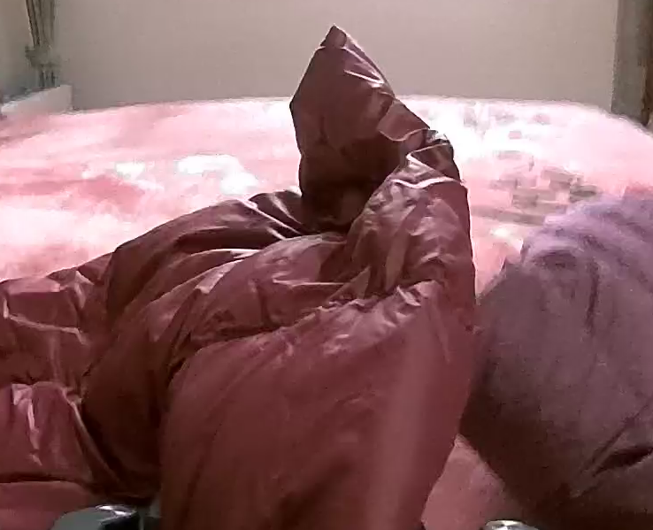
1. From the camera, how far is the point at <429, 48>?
230.7 centimetres
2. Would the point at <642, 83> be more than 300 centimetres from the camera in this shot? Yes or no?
No
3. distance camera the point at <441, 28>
227.9 centimetres
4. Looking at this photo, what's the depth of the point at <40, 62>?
238.8 centimetres
